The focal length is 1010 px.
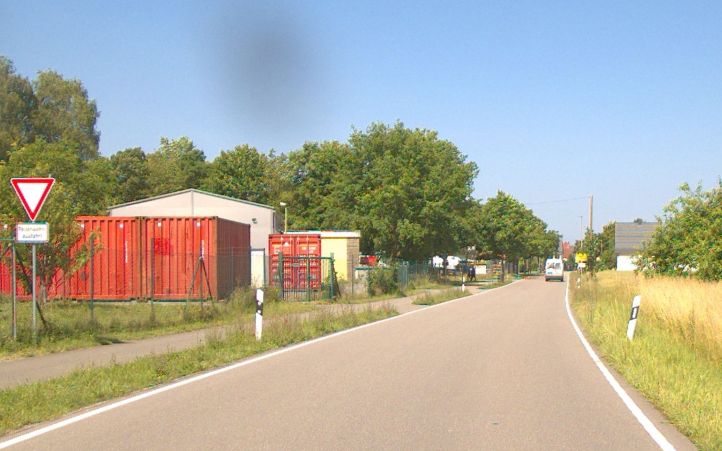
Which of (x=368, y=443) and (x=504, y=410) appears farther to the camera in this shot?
(x=504, y=410)

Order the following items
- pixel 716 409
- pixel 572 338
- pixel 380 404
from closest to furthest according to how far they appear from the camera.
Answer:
pixel 716 409 → pixel 380 404 → pixel 572 338

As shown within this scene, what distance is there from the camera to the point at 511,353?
59.9ft

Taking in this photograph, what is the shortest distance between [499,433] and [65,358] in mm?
10153

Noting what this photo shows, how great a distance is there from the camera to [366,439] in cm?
891

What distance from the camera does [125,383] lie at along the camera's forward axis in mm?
12803

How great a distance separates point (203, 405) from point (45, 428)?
1896mm

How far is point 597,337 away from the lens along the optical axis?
20.0 m

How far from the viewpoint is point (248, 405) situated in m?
11.3

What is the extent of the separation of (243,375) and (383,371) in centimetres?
207

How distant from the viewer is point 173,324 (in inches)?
989

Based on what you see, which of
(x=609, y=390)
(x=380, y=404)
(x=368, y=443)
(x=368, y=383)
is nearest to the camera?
(x=368, y=443)

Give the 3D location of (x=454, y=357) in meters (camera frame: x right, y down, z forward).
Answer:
(1.62, 2.18, 17.35)

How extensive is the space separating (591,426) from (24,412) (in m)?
5.60

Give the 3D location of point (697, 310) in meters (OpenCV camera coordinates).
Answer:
(6.65, 1.61, 19.44)

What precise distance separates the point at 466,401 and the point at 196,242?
22834 mm

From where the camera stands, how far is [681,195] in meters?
42.6

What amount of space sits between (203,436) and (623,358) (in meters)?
8.40

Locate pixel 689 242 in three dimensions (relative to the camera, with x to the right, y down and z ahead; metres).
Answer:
(13.69, 0.66, 41.17)

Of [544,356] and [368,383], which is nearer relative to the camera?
[368,383]

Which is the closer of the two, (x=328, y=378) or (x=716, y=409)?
(x=716, y=409)

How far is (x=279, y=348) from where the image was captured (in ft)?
64.2

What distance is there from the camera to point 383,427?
962 cm
